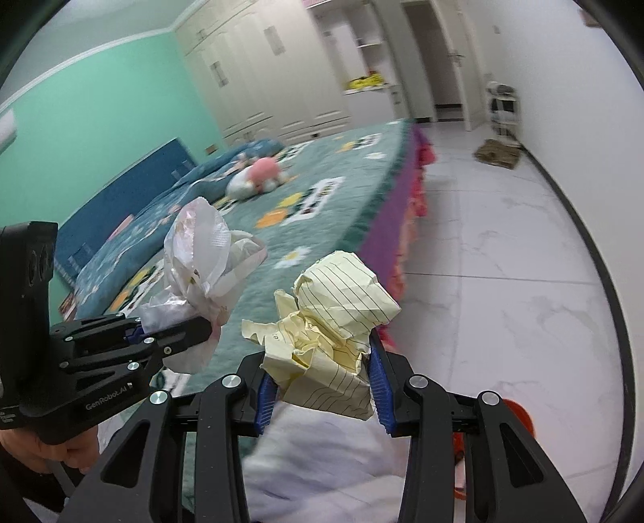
Find the bed and give the pixel. Answer "None" if you can't see it.
322,225
From where this photo was taken, how far away is the pink-and-white plush toy? Answer "None" if you can't see it.
0.881 m
The spot at pixel 117,276 or the spot at pixel 401,101: which one is nearer the camera?
The spot at pixel 117,276
